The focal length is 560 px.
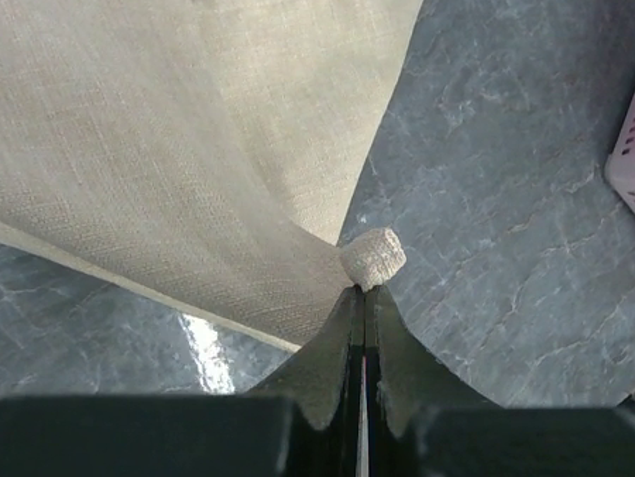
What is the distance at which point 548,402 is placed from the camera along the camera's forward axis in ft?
1.204

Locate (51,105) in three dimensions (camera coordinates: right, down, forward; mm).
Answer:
(-93, -47, 202)

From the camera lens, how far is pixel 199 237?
0.206m

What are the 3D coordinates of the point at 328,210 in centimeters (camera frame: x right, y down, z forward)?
(0.5, -1.3, 26.1)

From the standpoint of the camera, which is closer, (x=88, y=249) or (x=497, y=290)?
(x=88, y=249)

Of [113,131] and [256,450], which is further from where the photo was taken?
[113,131]

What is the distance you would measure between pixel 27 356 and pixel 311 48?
177 mm

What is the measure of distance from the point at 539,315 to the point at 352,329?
0.294m

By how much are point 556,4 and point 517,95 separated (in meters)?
0.085

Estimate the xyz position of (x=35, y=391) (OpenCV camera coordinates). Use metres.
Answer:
(-0.103, 0.056, 0.214)

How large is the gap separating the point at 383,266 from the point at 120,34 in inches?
5.97

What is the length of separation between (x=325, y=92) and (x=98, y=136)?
109 millimetres

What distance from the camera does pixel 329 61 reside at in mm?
271

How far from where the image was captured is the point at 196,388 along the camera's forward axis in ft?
0.801

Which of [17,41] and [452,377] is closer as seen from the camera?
[452,377]

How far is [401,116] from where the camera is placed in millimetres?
301

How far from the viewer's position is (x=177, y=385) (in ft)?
0.787

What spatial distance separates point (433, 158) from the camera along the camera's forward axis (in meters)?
0.314

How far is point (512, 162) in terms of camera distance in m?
0.348

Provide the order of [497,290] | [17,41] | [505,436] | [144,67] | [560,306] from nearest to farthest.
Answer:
[505,436], [17,41], [144,67], [497,290], [560,306]

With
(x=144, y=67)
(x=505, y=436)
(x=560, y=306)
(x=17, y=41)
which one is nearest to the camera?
(x=505, y=436)

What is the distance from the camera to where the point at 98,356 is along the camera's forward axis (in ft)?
0.737
